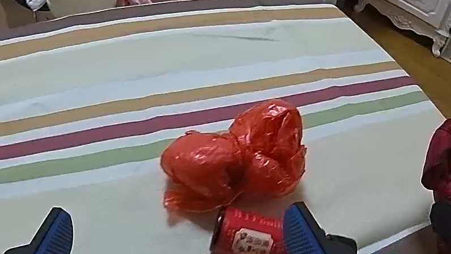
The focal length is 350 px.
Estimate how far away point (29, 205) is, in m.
0.178
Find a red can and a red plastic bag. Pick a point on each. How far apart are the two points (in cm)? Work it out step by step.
Red can: at (249, 237), depth ≈ 14.8 cm
Red plastic bag: at (258, 158), depth ≈ 16.8 cm
Difference in the image plane ≈ 3.5 cm
Depth difference = 16.8 - 14.8 = 2.0 cm
Total distance = √(difference in the image plane² + depth difference²) = √(3.5² + 2.0²) = 4.0 cm
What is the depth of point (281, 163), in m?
0.166
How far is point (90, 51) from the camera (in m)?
0.272
